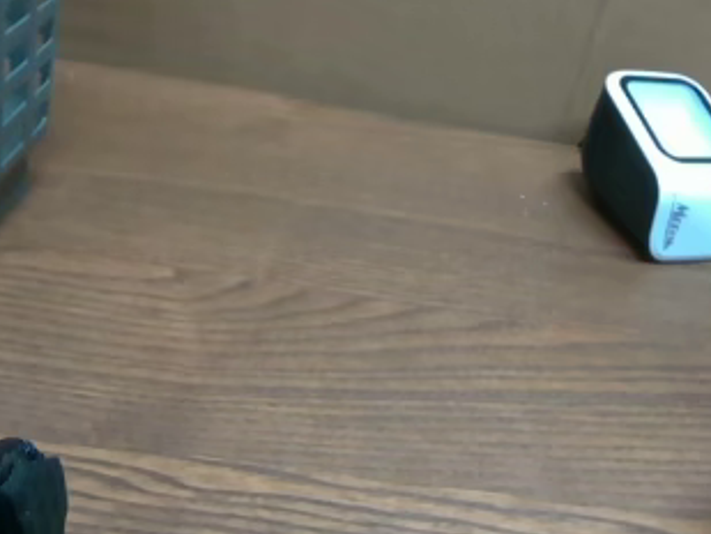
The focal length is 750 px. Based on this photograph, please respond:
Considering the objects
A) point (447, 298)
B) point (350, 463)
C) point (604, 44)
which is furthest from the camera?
point (604, 44)

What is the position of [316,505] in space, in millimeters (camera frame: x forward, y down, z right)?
(296, 92, -14)

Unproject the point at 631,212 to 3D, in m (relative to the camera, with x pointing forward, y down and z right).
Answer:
(0.493, -0.037, 0.188)

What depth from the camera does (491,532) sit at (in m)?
0.295

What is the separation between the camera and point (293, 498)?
0.297 m

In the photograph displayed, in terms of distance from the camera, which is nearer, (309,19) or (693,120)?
(693,120)

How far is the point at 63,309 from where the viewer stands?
0.365 m

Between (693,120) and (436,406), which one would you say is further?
(693,120)

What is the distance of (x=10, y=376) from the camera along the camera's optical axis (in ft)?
1.074

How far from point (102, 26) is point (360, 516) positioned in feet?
1.546

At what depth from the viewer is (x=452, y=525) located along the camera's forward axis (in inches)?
11.65

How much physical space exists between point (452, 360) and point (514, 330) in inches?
1.92

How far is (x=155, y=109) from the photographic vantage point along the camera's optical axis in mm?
558

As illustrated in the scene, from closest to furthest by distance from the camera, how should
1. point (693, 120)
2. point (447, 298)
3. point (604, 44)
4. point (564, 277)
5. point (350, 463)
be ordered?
point (350, 463), point (447, 298), point (564, 277), point (693, 120), point (604, 44)

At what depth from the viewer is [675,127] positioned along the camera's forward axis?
18.96 inches

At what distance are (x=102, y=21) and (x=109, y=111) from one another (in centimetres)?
10.8

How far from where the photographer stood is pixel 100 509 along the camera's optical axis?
11.08 inches

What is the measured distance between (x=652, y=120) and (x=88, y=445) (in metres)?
0.388

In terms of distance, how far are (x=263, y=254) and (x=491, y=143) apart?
0.837 feet

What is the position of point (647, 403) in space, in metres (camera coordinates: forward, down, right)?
(0.370, 0.069, 0.147)

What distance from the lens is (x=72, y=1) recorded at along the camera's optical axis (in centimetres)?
59.5

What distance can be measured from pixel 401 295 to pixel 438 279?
30 millimetres

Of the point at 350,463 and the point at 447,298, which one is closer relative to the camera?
the point at 350,463
